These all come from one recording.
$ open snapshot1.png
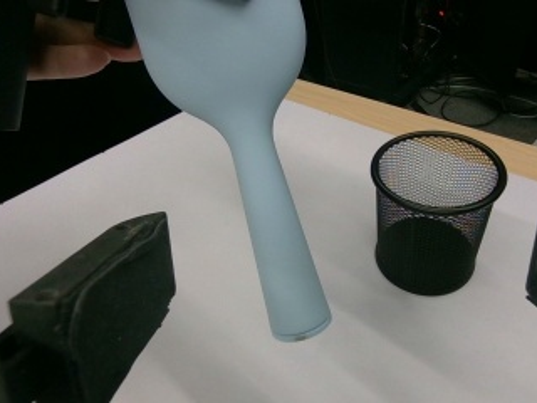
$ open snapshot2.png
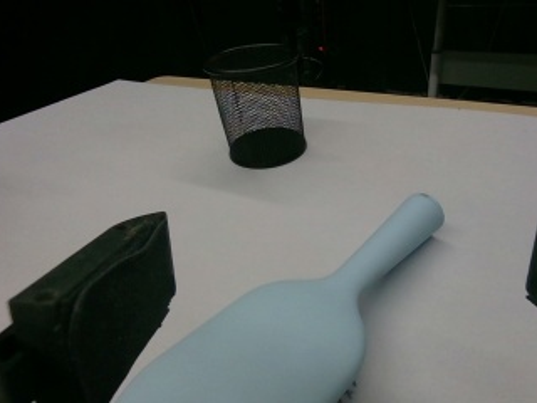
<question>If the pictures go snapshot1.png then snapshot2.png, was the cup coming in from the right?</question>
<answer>yes</answer>
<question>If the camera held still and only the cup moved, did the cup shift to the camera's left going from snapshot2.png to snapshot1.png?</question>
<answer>no</answer>
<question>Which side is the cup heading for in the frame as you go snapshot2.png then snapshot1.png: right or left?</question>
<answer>right</answer>
